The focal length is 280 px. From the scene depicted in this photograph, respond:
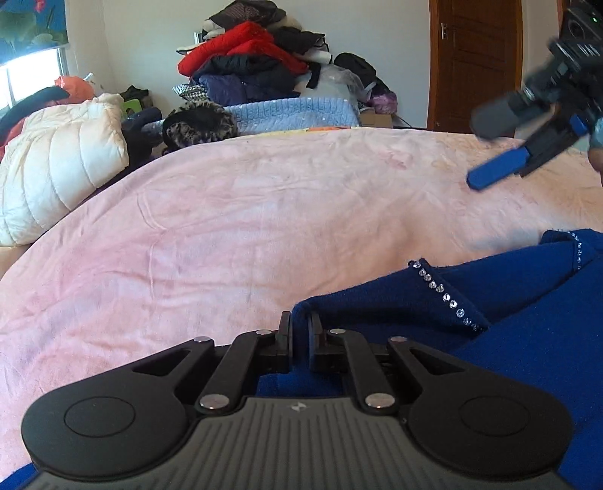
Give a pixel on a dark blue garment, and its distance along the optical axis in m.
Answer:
(528, 324), 0.127 m

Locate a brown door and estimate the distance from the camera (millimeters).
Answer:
(475, 64), 1464 millimeters

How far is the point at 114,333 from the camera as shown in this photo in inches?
6.47

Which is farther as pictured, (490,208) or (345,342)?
(490,208)

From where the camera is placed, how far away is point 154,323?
0.17 m

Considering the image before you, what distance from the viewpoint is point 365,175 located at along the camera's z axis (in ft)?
1.00

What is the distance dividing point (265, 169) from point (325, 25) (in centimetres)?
188.7

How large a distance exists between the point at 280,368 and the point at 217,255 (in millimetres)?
138

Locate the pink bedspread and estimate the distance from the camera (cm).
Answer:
[264, 211], 26.0 cm

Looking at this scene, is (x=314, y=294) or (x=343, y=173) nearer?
(x=314, y=294)

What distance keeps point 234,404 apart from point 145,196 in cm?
31.8

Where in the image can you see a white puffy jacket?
(57,166)

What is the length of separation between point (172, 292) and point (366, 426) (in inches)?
6.87

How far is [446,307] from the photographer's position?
0.467 feet

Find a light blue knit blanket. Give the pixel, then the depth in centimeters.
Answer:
[298, 113], 62.9 centimeters

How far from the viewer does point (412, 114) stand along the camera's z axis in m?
1.84

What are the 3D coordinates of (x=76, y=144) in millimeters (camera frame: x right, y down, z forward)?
(-332, -165, 310)

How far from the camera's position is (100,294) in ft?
0.63

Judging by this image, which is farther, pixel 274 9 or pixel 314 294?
pixel 274 9

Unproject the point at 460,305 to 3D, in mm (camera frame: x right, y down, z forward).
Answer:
(93, 30, 141)

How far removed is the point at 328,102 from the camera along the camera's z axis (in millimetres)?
659

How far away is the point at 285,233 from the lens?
0.767 feet
